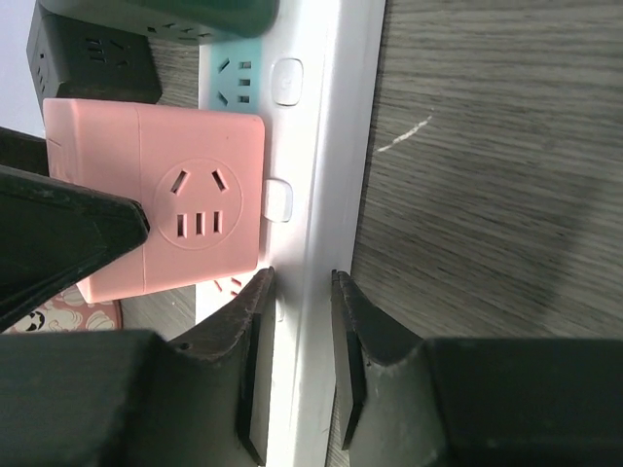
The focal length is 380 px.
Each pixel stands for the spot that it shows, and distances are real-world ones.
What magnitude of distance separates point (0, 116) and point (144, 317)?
31.7 centimetres

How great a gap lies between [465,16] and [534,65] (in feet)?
0.088

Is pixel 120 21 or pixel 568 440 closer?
pixel 568 440

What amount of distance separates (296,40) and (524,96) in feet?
0.237

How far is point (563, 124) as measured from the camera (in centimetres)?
10.2

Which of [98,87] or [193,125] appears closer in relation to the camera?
[193,125]

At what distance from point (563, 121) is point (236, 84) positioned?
11.0 centimetres

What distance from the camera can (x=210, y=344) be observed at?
0.244 feet

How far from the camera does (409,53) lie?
129mm

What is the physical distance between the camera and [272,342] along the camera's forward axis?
0.407 feet

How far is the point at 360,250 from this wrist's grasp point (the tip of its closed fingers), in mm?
26

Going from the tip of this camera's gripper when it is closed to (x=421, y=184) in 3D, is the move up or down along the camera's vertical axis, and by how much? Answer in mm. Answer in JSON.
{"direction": "up", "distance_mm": 35}

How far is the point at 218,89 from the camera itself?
15.4cm

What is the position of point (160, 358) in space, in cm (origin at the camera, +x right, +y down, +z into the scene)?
(-1.6, 1.3, 4.0)

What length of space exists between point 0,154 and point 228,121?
0.081 meters

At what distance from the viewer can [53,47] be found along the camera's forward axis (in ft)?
0.706

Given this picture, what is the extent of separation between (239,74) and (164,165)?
0.054 m

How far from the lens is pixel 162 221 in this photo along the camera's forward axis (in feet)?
0.379

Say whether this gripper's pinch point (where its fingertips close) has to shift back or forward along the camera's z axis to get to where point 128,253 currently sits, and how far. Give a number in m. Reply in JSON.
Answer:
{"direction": "back", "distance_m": 0.038}

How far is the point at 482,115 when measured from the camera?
0.116 metres

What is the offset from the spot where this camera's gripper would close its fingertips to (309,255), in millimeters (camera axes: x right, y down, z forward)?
(1, -10, -15)

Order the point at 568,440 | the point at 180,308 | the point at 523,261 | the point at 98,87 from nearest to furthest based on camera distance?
the point at 568,440
the point at 523,261
the point at 98,87
the point at 180,308

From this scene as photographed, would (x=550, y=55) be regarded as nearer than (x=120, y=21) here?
Yes

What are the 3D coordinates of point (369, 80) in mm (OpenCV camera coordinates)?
(20, -54, 133)

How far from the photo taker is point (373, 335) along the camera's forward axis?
83mm

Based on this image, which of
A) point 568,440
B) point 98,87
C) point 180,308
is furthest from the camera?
point 180,308

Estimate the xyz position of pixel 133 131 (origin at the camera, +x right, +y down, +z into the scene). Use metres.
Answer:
(-0.049, -0.028, 0.104)
